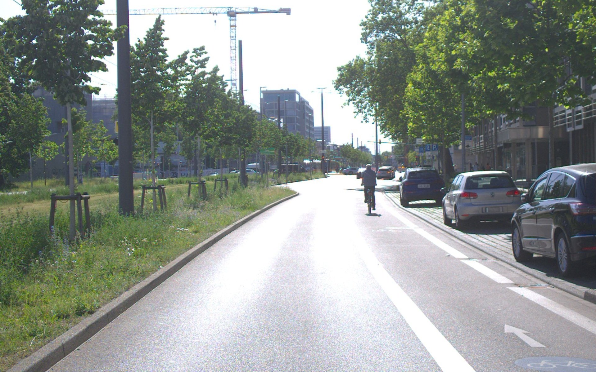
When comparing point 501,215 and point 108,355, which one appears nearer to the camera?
point 108,355

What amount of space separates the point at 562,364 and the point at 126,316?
4.63 m

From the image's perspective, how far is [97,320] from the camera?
10239 mm

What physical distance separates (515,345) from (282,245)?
12.3m

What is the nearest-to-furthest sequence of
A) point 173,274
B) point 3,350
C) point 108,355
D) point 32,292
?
1. point 3,350
2. point 108,355
3. point 32,292
4. point 173,274

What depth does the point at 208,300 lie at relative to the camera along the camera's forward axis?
41.8 feet

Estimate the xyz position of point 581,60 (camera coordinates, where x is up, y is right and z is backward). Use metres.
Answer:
(3.33, 7.89, -29.40)

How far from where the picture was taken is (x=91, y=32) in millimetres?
19205

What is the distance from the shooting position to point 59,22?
18768 mm

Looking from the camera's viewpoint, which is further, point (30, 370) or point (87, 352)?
point (87, 352)

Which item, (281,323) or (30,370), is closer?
(30,370)

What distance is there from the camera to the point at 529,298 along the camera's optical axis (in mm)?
13419

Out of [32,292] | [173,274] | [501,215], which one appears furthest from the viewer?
[501,215]

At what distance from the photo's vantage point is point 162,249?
58.9 feet

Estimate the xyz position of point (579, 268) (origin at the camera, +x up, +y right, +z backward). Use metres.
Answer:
(-1.24, 4.10, -15.37)

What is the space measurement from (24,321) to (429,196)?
36.5 m

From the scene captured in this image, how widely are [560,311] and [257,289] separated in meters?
3.97

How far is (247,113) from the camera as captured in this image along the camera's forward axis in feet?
166

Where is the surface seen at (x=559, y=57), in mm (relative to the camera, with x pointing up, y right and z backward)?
(3280, 6948, -28029)

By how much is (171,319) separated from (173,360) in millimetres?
2521

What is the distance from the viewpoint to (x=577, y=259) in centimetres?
1550

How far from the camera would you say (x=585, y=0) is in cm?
1902

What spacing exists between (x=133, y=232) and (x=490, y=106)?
24322 mm
